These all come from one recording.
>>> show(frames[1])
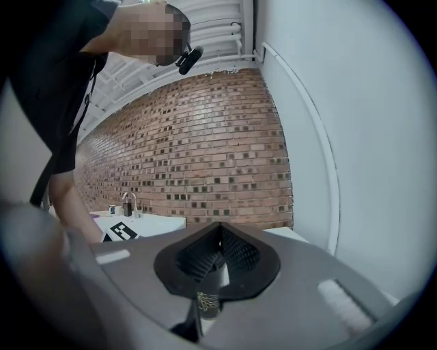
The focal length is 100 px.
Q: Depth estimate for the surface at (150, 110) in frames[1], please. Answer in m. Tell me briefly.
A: Close to 1.014 metres.
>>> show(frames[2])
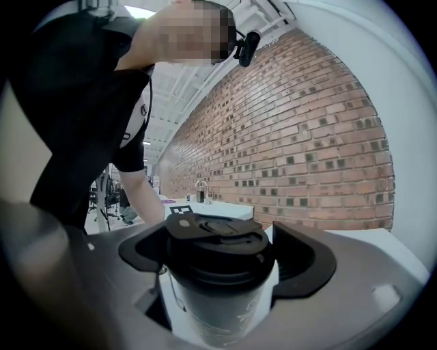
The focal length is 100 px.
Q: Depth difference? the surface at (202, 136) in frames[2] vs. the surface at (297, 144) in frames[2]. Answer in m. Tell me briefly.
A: Looks like 0.871 metres.
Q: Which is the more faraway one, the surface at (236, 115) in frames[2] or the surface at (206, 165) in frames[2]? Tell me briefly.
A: The surface at (206, 165) in frames[2], by depth.
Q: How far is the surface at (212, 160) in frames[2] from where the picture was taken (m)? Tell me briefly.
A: 1.136 metres from the camera.
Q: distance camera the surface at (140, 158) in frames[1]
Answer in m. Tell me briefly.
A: 0.911 metres from the camera.
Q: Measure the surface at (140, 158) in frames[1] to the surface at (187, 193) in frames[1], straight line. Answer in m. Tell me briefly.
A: approx 0.669 metres
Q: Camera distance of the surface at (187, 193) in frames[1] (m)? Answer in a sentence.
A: That's 0.782 metres.
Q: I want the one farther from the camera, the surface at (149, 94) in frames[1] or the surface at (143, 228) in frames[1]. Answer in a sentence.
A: The surface at (149, 94) in frames[1] lies farther out.
